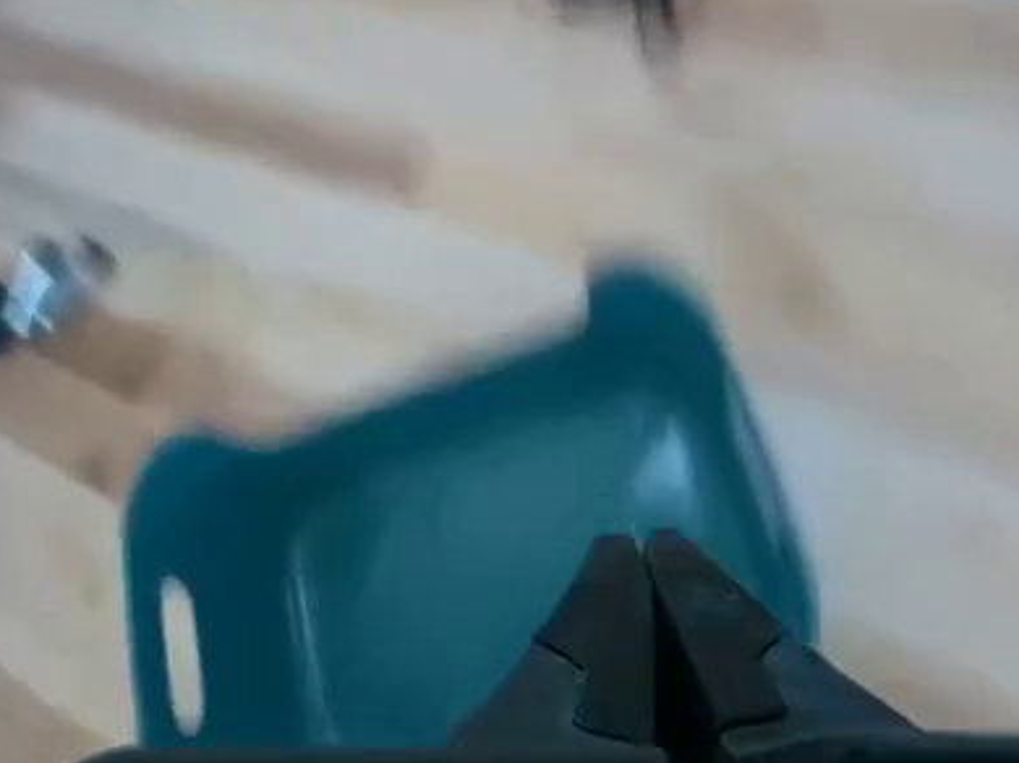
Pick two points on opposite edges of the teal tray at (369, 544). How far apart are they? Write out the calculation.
True span ≈ 22.5 cm
Edge pixels: (128, 617), (760, 441)
Apparent span = √((760 - 128)² + (617 - 441)²) = 656 px
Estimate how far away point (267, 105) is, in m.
0.42
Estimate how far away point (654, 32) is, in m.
0.37
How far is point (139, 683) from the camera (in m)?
0.27
